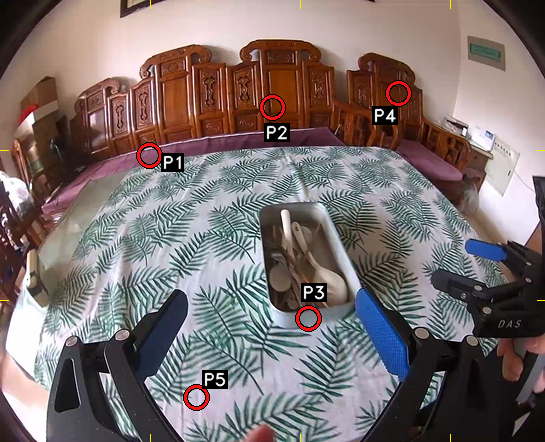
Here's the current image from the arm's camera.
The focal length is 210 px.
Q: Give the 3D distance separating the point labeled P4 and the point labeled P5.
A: Roughly 188.4 centimetres.
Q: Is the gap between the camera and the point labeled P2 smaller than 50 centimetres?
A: No.
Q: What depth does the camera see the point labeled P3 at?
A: Roughly 24.7 centimetres.
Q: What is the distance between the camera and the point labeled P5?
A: Roughly 19.1 centimetres.
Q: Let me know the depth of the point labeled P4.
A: Roughly 111.4 centimetres.
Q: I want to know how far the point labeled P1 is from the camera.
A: Roughly 106.4 centimetres.
